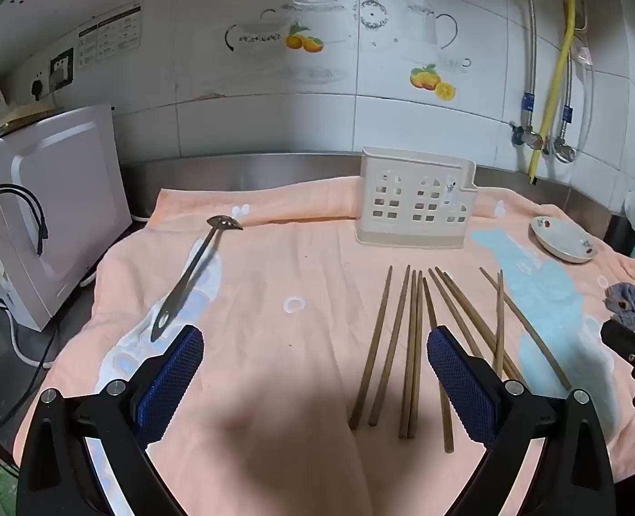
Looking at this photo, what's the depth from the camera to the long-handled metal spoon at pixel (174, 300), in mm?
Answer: 297 mm
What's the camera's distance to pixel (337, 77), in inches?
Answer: 16.1 in
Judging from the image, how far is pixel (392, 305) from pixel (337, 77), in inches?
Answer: 15.1 in
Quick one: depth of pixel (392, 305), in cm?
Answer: 31.6 cm
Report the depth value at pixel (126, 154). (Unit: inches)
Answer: 17.5 in
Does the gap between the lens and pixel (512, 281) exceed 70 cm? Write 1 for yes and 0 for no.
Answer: 0
